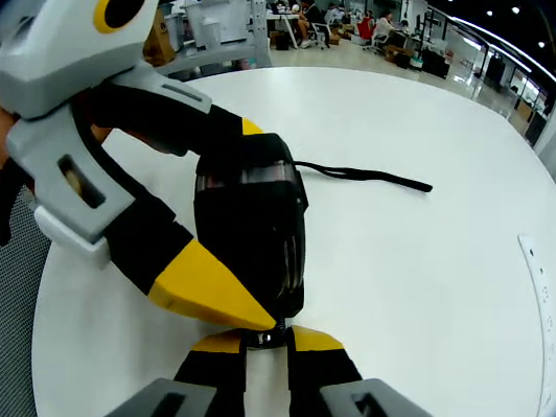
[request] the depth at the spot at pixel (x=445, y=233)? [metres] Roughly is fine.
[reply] Roughly 0.16 metres.
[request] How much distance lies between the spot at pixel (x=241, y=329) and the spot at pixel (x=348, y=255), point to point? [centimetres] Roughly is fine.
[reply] My estimate is 9 centimetres.
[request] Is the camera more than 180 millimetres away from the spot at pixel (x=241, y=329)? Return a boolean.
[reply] false
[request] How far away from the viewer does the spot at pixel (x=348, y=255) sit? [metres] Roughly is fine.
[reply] The depth is 0.15 metres.
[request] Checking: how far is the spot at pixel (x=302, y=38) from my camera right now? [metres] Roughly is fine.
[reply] Around 3.01 metres.
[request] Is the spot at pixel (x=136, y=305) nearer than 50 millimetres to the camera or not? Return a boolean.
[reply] false
